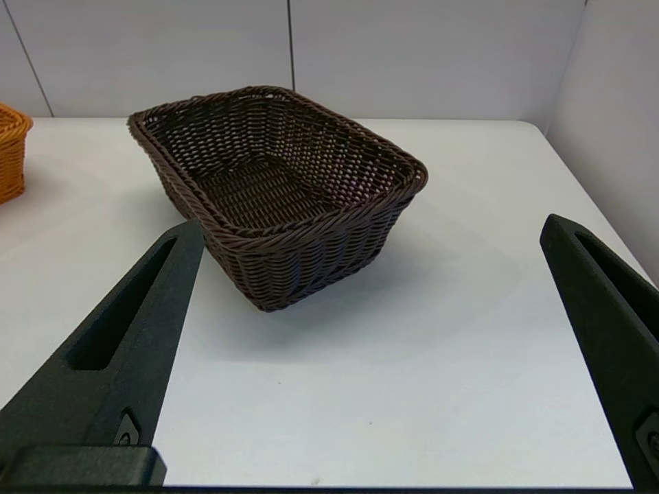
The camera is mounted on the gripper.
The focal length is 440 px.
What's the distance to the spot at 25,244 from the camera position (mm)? Roughly 441 mm.
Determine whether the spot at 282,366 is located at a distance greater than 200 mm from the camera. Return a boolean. True
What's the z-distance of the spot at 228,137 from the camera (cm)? About 52.4 cm.
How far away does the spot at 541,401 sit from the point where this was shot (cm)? It's about 29.4 cm away.
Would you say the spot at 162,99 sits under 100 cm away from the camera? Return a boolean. True
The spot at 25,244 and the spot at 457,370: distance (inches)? It comes to 16.7 in.
